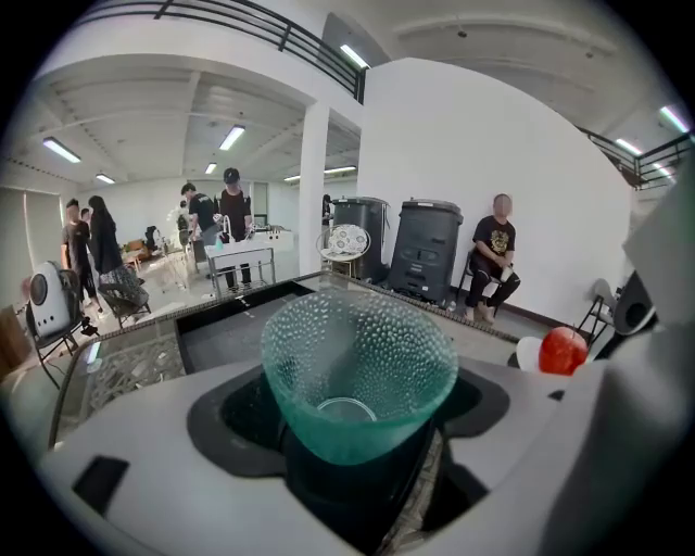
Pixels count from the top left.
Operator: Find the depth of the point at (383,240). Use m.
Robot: 1.994 m
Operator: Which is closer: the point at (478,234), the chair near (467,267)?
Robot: The point at (478,234)
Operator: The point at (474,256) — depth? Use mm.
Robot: 1400 mm
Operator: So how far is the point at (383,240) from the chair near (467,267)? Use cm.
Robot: 102.3 cm
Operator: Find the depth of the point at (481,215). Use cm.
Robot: 156.1 cm
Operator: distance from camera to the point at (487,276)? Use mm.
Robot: 1220 mm
